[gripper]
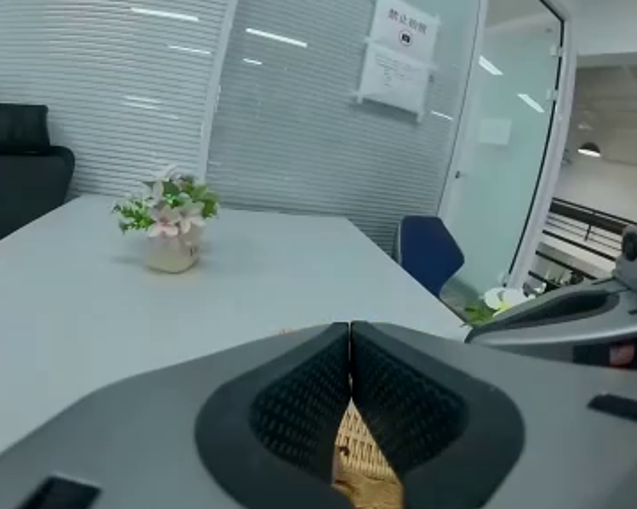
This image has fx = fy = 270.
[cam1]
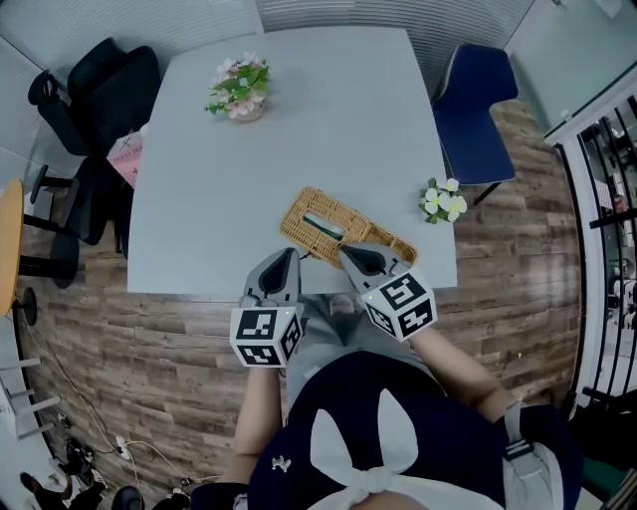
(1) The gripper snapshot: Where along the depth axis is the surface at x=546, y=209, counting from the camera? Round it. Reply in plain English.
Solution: Along the camera's viewing axis, the surface at x=546, y=209 is 1.52 m out.
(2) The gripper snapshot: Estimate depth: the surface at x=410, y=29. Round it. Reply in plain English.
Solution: The depth of the surface at x=410, y=29 is 0.82 m.
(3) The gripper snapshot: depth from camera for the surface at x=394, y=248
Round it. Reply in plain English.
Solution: The depth of the surface at x=394, y=248 is 1.01 m.
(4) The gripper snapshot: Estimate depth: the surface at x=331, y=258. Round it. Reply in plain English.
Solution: Measured from the camera, the surface at x=331, y=258 is 0.73 m away.
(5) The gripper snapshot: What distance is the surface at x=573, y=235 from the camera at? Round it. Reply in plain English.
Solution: The distance between the lens and the surface at x=573, y=235 is 1.62 m.
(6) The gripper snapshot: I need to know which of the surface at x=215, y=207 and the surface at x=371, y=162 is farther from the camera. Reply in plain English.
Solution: As for the surface at x=215, y=207 and the surface at x=371, y=162, the farther away is the surface at x=371, y=162.
